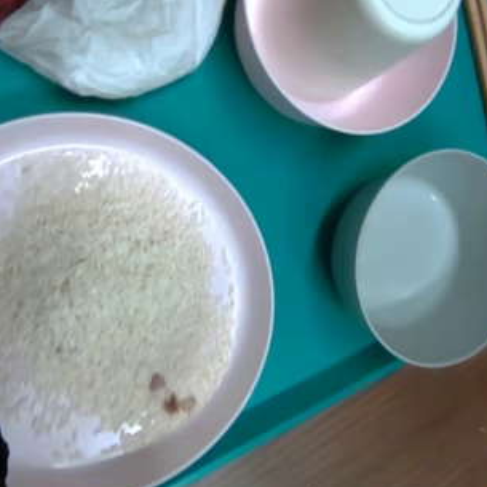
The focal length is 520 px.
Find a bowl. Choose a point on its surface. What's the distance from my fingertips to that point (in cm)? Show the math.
Where the fingertips would meet: pixel (251, 445), depth: about 9.5 cm
Bowl: pixel (430, 245), depth: about 33.5 cm
Forward = object depth - fingertip depth = 33.5 - 9.5 = 24.0 cm
Right of the fingertips: about 11.3 cm
Down from the fingertips: about -4.5 cm
Total distance = sqrt(forward^2 + right^2 + down^2) = sqrt(24.0^2 + 11.3^2 + (-4.5)^2) = 26.9 cm
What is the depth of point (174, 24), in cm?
23.9
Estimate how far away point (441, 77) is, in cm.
27.2
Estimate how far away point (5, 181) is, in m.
0.24
